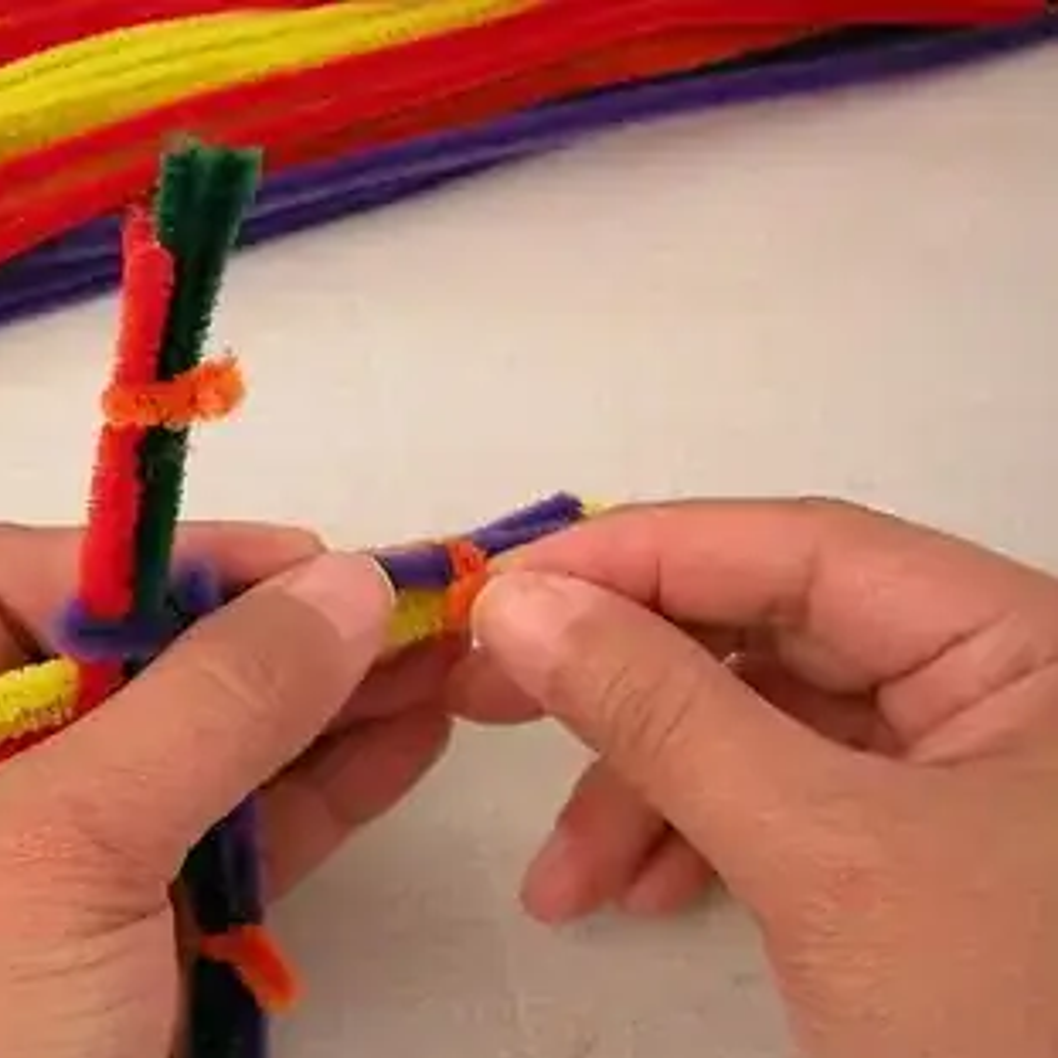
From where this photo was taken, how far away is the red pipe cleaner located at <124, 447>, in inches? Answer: 18.3
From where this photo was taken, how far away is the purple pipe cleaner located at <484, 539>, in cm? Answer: 54.7
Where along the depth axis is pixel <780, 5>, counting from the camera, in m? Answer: 0.670
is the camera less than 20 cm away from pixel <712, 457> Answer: nope
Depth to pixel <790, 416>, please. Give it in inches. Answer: 24.5
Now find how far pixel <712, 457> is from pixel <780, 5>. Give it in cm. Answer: 11.5
